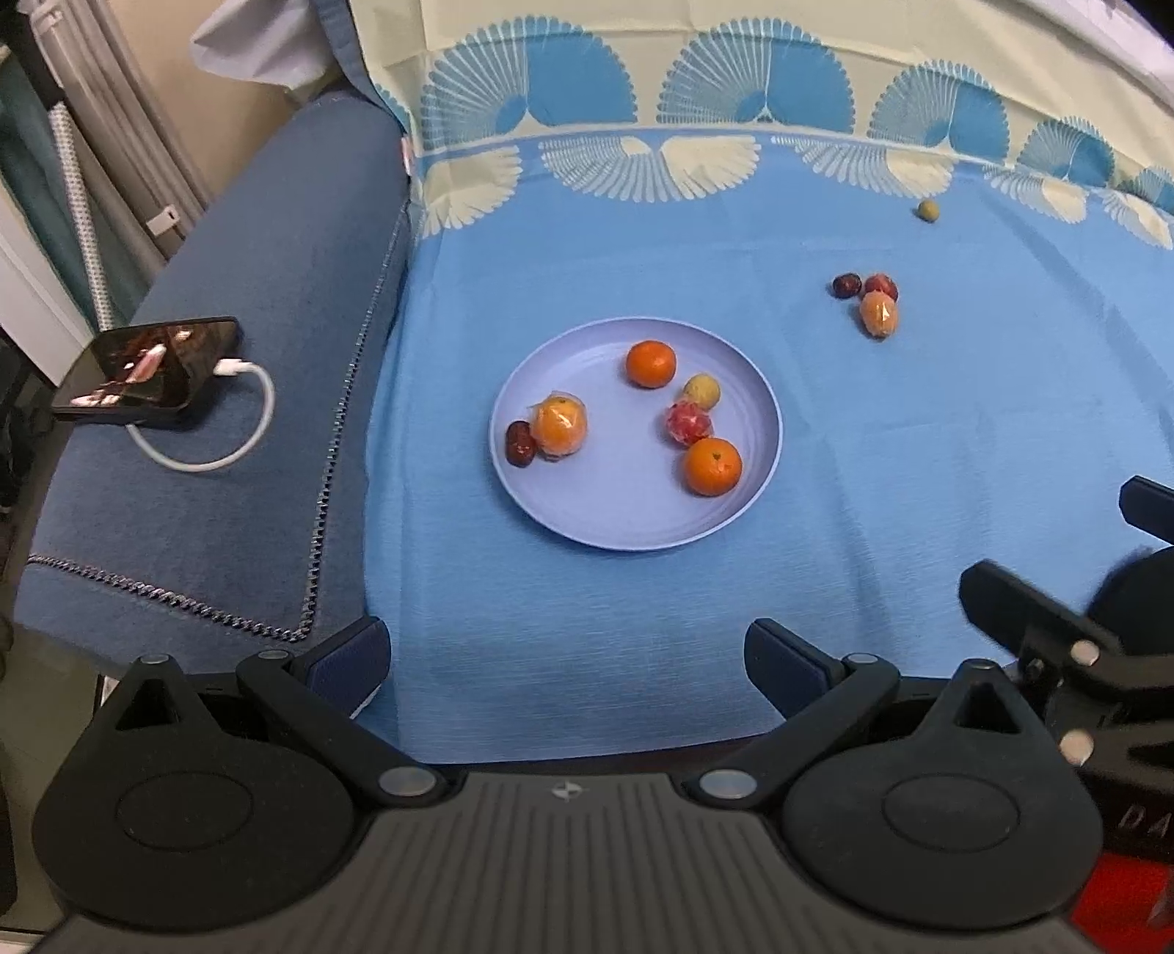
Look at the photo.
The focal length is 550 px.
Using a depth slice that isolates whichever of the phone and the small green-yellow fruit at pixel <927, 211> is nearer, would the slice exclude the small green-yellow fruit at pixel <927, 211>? yes
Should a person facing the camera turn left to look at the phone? no
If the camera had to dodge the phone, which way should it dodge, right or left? right
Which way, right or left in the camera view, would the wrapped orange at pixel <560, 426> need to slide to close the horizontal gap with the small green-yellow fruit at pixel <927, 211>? right
